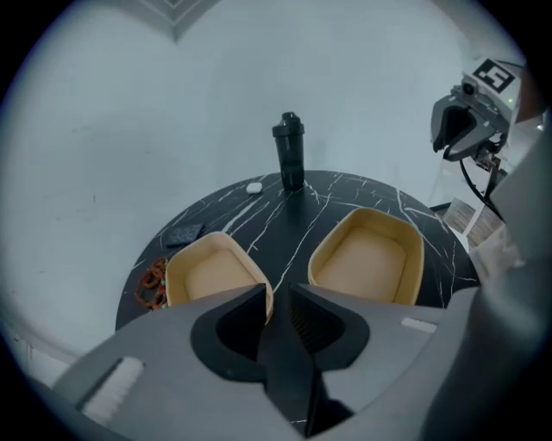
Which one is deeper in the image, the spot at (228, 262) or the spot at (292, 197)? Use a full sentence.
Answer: Of the spot at (292, 197) and the spot at (228, 262), the camera is farther from the spot at (292, 197).
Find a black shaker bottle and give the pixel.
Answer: (290, 151)
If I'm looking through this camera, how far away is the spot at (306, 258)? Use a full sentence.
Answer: Along the camera's viewing axis, the spot at (306, 258) is 201 millimetres out.
